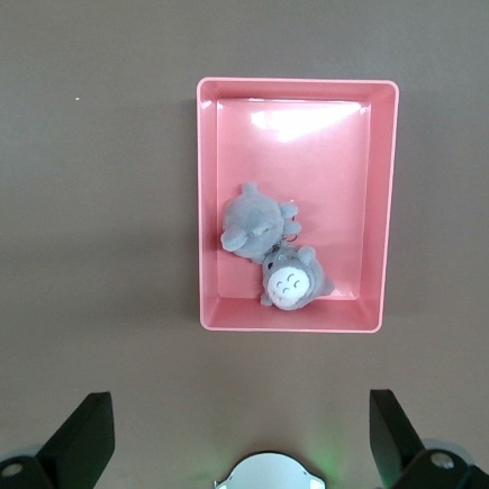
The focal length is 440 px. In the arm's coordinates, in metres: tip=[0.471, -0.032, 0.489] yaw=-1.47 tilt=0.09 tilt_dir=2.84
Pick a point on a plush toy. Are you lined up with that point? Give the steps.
Plush toy: at (256, 222)
Spot straight below the gripper: (269, 221)
Error right in the picture: about -0.017 m
Error up in the picture: about 0.001 m
Picture right, in the arm's axes = (cos(yaw), sin(yaw)) = (cos(-1.47), sin(-1.47)) = (0.101, -0.995)
Picture up, in the arm's axes = (-sin(yaw), cos(yaw)) = (0.995, 0.101)
Move = error right * picture right + error up * picture up = -0.017 * (0.101, -0.995) + 0.001 * (0.995, 0.101) = (-0.001, 0.017) m
Target = tip + move = (0.471, -0.032) + (-0.001, 0.017) = (0.470, -0.015) m
Distance to move = sqrt((-0.001)^2 + 0.017^2) = 0.017 m
Lined up (within 0.02 m)? 0.017 < 0.02, so yes
